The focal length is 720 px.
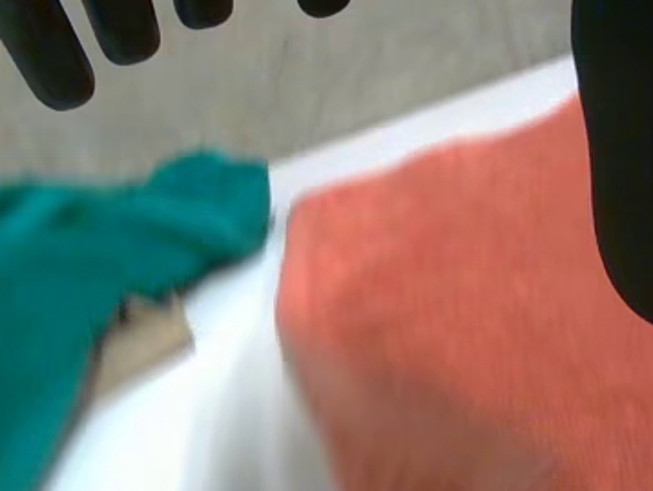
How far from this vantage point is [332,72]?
2.177ft

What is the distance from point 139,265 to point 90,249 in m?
0.027

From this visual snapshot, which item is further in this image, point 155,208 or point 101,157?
point 101,157

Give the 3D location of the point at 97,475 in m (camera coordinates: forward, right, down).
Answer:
(0.286, -0.091, 0.091)

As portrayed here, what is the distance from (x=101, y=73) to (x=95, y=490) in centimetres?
46.4

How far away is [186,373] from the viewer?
332 mm

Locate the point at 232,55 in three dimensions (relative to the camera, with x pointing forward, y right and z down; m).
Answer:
(0.652, -0.086, -0.175)

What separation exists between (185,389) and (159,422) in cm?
2.1

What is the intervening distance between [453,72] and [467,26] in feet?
0.142

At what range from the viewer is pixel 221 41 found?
64.7cm

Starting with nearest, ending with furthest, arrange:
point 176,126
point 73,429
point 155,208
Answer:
point 73,429 → point 155,208 → point 176,126

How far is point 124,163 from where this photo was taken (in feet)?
2.228

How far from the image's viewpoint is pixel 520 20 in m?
0.660

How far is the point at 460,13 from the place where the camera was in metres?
0.654

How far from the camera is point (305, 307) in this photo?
0.334 metres

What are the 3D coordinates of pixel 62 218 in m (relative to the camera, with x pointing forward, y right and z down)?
(0.385, -0.142, -0.015)

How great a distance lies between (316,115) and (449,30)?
14.7 centimetres

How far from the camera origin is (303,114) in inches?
26.58

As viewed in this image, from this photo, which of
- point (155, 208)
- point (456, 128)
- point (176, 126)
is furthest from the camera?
point (176, 126)

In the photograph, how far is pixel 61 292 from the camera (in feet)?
1.117

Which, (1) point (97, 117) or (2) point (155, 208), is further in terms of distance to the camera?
(1) point (97, 117)

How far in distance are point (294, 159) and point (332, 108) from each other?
6.0cm
